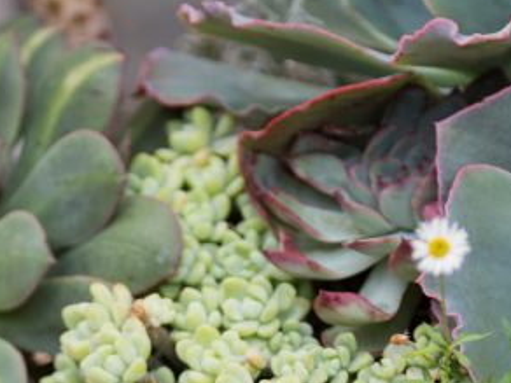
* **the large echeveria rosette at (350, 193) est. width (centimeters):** 9.2
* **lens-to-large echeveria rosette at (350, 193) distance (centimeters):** 85.0
